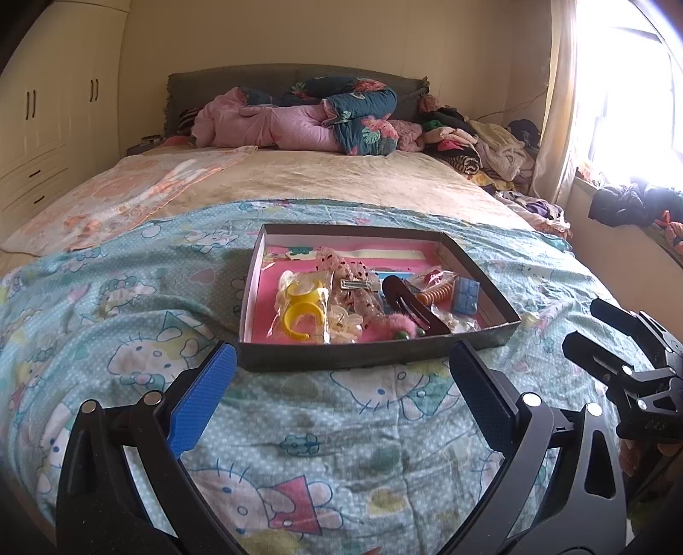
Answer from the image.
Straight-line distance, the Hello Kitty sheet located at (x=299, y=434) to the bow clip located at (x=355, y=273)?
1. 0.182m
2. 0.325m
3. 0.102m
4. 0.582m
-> 1. 0.182m
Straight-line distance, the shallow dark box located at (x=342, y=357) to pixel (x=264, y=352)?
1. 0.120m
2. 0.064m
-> 2. 0.064m
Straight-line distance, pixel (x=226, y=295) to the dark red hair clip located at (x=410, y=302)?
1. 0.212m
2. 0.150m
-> 1. 0.212m
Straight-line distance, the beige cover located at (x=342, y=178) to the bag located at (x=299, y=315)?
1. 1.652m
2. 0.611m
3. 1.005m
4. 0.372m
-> 2. 0.611m
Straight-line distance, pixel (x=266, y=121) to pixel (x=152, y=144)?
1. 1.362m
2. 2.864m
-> 1. 1.362m
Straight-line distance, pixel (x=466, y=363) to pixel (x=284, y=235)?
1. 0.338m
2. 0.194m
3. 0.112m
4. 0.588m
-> 1. 0.338m
